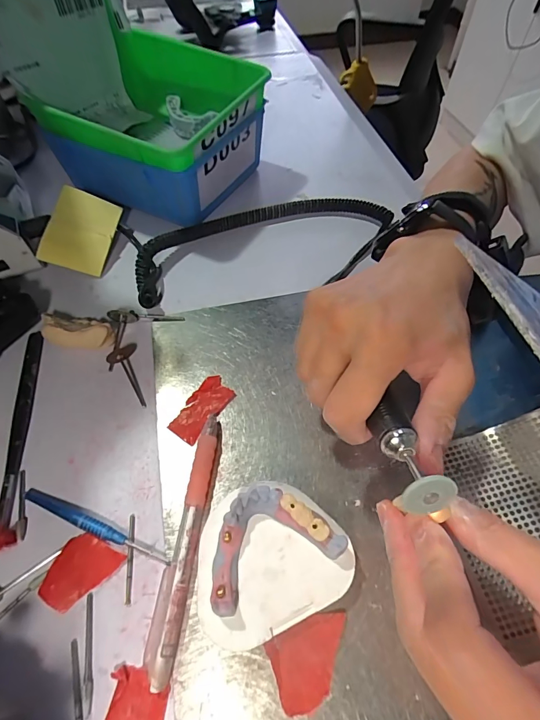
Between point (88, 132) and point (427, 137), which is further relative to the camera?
point (427, 137)

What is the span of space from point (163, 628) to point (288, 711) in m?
0.068

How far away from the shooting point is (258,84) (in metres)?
0.340

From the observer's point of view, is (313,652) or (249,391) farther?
(249,391)

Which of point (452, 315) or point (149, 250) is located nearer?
point (452, 315)

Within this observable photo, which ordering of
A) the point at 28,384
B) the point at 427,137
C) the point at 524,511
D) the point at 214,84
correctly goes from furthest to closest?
1. the point at 427,137
2. the point at 214,84
3. the point at 28,384
4. the point at 524,511

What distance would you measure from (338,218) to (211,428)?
0.823ft

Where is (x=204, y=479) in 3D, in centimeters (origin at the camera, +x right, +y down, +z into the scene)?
(-3.9, 7.0, 22.0)

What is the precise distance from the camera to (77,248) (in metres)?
0.320

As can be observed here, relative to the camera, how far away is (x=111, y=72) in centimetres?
36.3

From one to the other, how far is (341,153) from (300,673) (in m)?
0.569

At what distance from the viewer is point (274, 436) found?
24.3 cm

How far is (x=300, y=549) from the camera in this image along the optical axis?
0.194 metres

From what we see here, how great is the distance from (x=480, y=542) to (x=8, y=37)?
1.459 feet

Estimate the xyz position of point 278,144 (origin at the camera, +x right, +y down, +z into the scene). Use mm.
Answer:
(11, -274, 477)

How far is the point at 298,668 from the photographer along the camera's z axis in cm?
17.8

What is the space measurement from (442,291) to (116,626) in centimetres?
24.2

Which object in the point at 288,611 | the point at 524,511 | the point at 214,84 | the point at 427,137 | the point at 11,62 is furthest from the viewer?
the point at 427,137

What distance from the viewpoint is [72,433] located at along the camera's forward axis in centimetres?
24.9

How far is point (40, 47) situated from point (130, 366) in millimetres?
274

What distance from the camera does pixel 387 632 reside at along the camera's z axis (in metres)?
0.185

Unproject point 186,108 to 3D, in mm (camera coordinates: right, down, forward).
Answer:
(-90, -270, 403)

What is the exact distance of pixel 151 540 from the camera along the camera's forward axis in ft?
0.696
